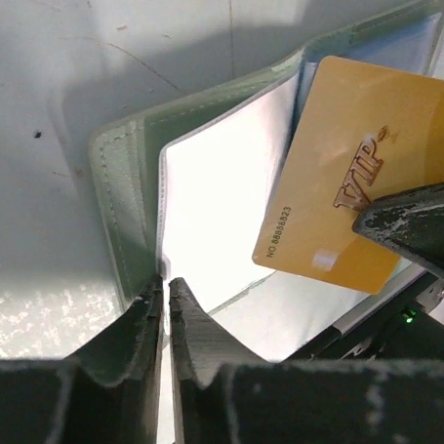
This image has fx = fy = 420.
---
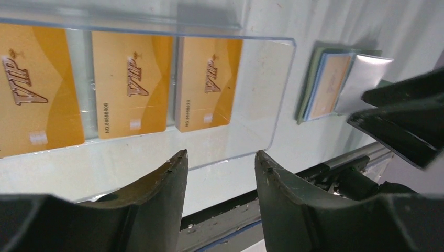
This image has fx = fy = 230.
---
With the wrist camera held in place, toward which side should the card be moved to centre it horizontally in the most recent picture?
right
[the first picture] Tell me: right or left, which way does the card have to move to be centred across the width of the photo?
left
